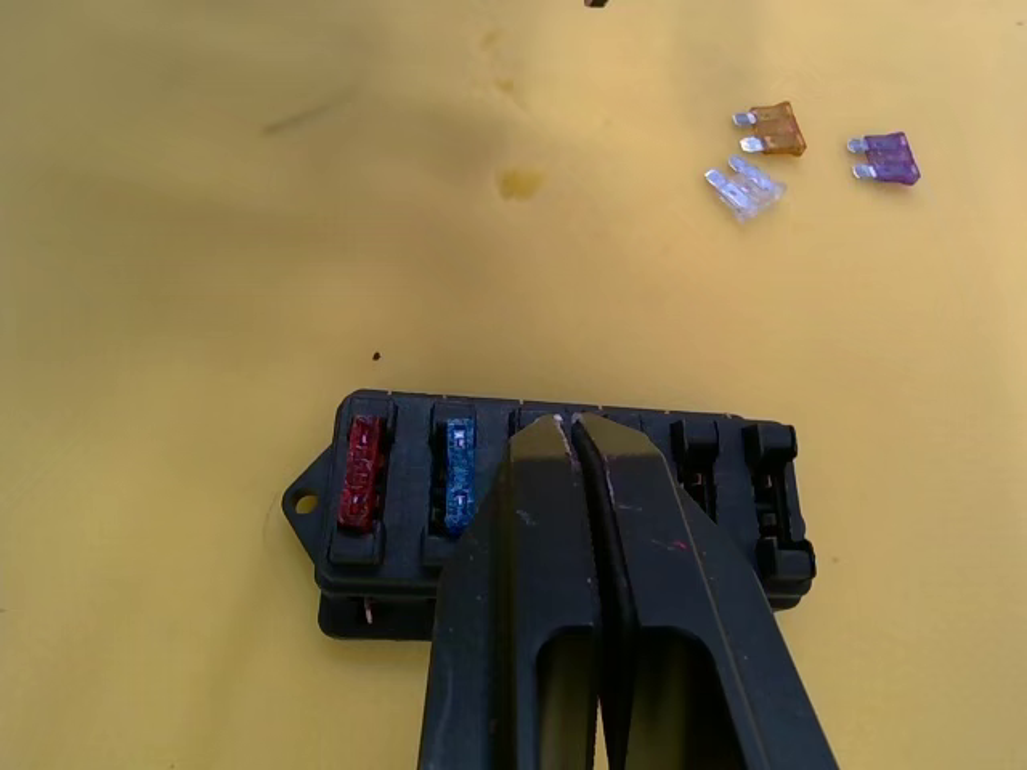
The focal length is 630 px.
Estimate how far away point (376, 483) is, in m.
0.111
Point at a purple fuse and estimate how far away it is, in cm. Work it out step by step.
Pixel: (883, 156)
Edges: (856, 164), (913, 157)
Span in the image = √((913 - 856)² + (164 - 157)²) = 57 px
True span ≈ 1.8 cm
Depth = focal length × true span / span in the image = 630 × 1.8 / 57 = 19.9 cm
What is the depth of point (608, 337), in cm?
15.9
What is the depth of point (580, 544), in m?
0.065
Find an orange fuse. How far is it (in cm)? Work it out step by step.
Pixel: (774, 127)
Edges: (744, 136), (798, 127)
Span in the image = √((798 - 744)² + (136 - 127)²) = 55 px
True span ≈ 1.7 cm
Depth = focal length × true span / span in the image = 630 × 1.7 / 55 = 19.5 cm
